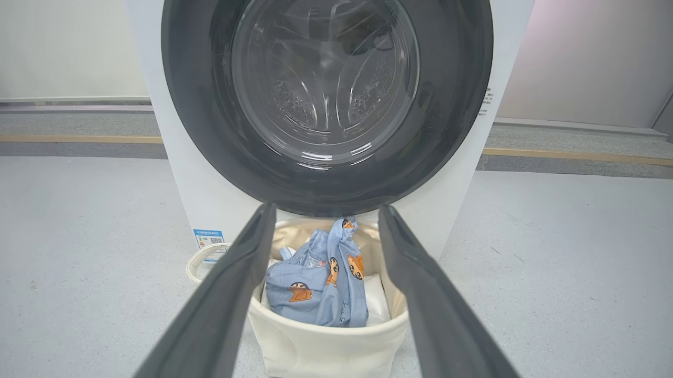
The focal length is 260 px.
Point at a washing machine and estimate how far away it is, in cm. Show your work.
Location: (326, 97)
Edge pixels: (160, 129), (489, 129)
Apparent size = 489 - 160 = 329 px
True size ≈ 59.0 cm
Distance = focal length · true size / apparent size = 260 · 59.0 / 329 = 46.6 cm
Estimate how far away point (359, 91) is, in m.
0.44
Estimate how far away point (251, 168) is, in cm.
46.9
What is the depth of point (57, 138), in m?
1.13
